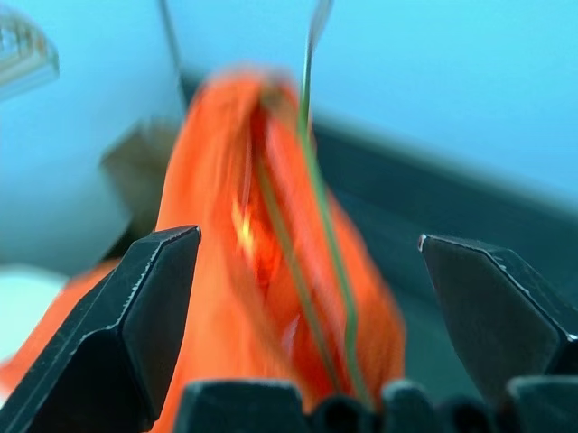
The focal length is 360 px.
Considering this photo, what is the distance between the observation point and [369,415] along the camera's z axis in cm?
6.0

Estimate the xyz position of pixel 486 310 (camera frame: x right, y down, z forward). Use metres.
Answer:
(0.045, 0.022, 0.078)

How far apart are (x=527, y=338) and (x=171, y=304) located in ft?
0.239

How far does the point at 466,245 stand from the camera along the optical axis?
0.280ft

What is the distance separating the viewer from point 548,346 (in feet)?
0.203

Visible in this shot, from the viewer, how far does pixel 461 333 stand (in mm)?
87

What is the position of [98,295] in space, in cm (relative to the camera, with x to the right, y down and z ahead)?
(-3.4, 1.5, 6.5)

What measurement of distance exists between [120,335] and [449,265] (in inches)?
3.10

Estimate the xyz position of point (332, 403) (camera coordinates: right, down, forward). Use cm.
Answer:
(0.9, 3.3, 6.1)

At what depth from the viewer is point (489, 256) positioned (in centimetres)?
7.7

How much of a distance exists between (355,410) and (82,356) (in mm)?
46

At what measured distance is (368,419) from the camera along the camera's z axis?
0.060m

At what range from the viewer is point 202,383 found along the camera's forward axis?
5.4cm

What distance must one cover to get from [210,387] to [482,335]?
6.1 centimetres

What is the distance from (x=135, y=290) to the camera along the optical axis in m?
0.066

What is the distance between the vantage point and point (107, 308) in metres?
0.062

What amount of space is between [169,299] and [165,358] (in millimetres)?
12
